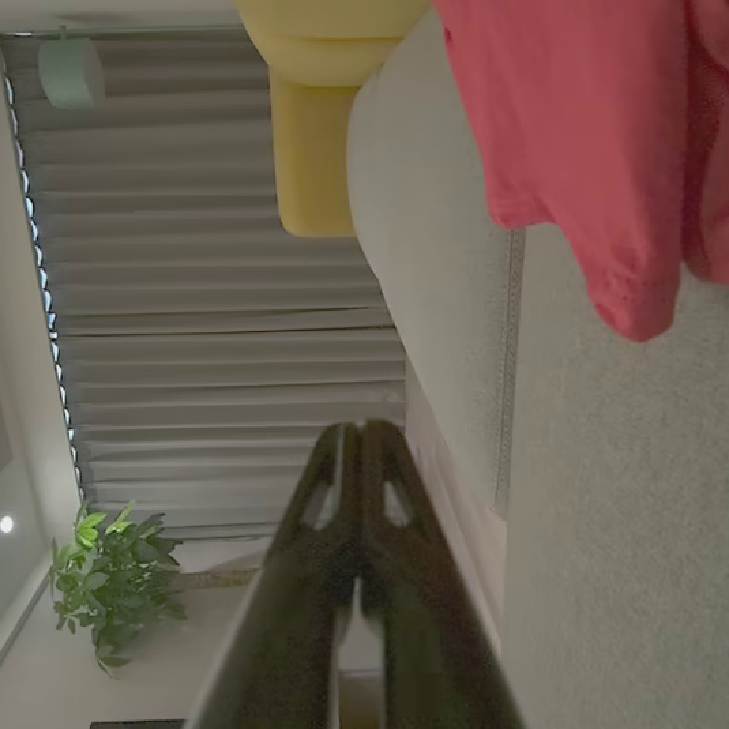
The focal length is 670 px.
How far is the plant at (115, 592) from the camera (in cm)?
334.0
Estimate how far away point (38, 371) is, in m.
3.759
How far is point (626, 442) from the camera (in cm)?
23.9
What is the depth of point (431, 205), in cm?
73.6
